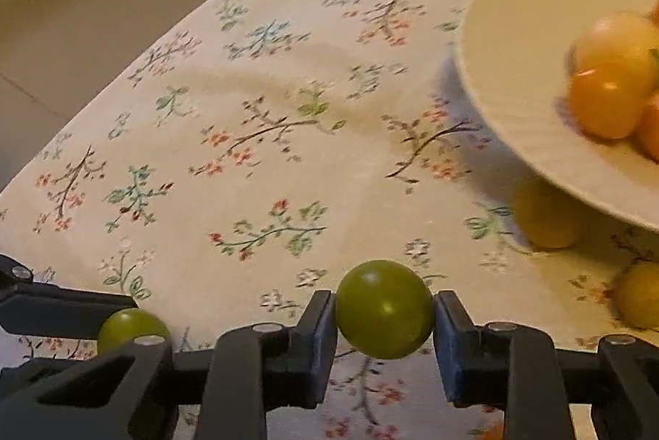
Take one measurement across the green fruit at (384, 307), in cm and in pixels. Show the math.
Physical span: about 2.5 cm
Edges: (384, 260), (384, 359)
Span in pixels = 359 - 260 = 99 px
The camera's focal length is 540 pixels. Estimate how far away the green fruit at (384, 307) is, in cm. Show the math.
Depth = focal length * physical span / span in pixels = 540 * 2.5 / 99 = 13.6 cm
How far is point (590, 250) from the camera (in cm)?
21.0
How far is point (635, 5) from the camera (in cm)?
27.3
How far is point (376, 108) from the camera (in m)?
0.269
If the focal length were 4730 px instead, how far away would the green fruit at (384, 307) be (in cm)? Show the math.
Depth = focal length * physical span / span in pixels = 4730 * 2.5 / 99 = 119.4 cm
